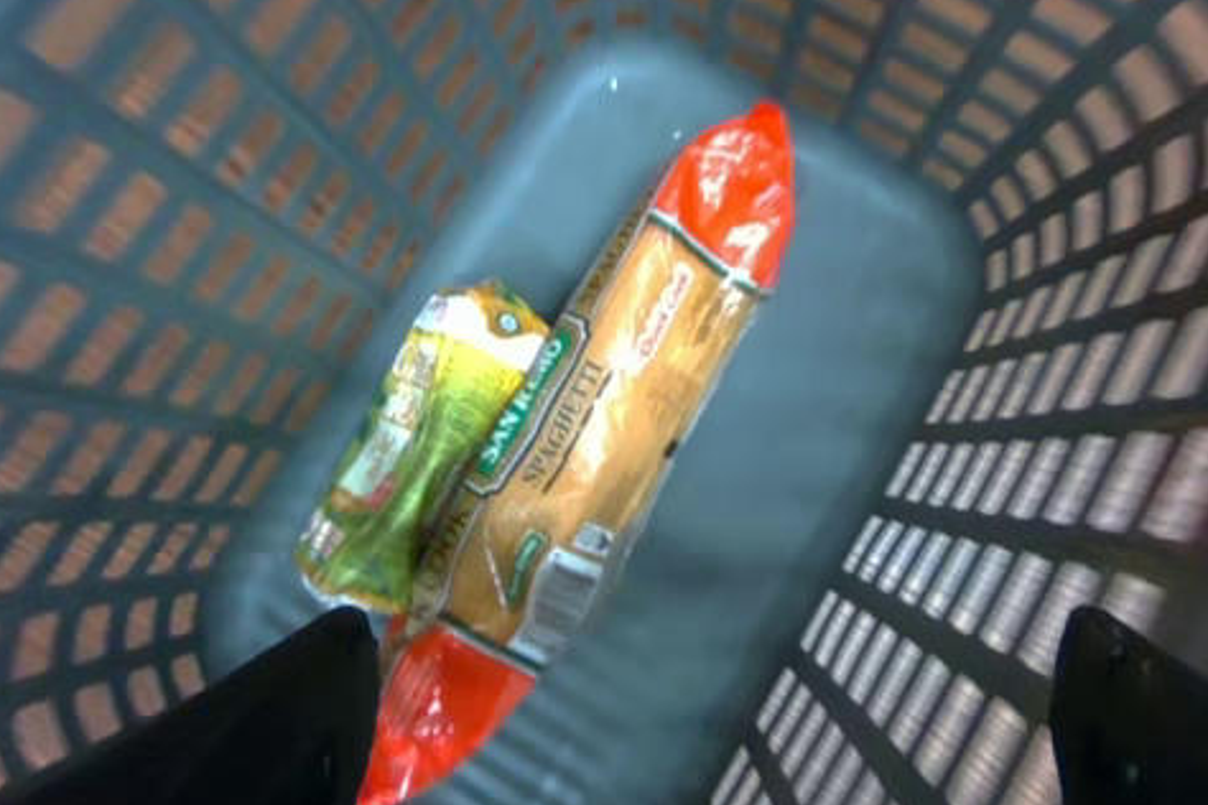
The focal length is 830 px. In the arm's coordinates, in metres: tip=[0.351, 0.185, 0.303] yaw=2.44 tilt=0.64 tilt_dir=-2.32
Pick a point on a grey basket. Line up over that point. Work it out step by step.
Grey basket: pixel (266, 115)
Spot straight below the gripper: (676, 552)
Error right in the image: about -0.127 m
Error up in the image: about 0.133 m
Image right, in the arm's axes = (cos(yaw), sin(yaw)) = (cos(2.44), sin(2.44)) = (-0.764, 0.645)
Image up, in the arm's axes = (-sin(yaw), cos(yaw)) = (-0.645, -0.764)
Move = error right * image right + error up * image up = -0.127 * (-0.764, 0.645) + 0.133 * (-0.645, -0.764) = (0.011, -0.184) m
New position = tip + move = (0.351, 0.185) + (0.011, -0.184) = (0.362, 0.001) m
Distance to move = sqrt(0.011^2 + (-0.184)^2) = 0.184 m
Lined up already (within 0.02 m)? 0.184 >= 0.02, so no
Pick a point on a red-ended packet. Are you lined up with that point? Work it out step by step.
Red-ended packet: pixel (564, 475)
Spot straight below the gripper: (676, 552)
Error right in the image: about -0.045 m
Error up in the image: about 0.031 m
Image right, in the arm's axes = (cos(yaw), sin(yaw)) = (cos(2.44), sin(2.44)) = (-0.764, 0.645)
Image up, in the arm's axes = (-sin(yaw), cos(yaw)) = (-0.645, -0.764)
Move = error right * image right + error up * image up = -0.045 * (-0.764, 0.645) + 0.031 * (-0.645, -0.764) = (0.014, -0.053) m
New position = tip + move = (0.351, 0.185) + (0.014, -0.053) = (0.365, 0.132) m
Distance to move = sqrt(0.014^2 + (-0.053)^2) = 0.055 m
Lined up (within 0.02 m)? 0.055 >= 0.02, so no
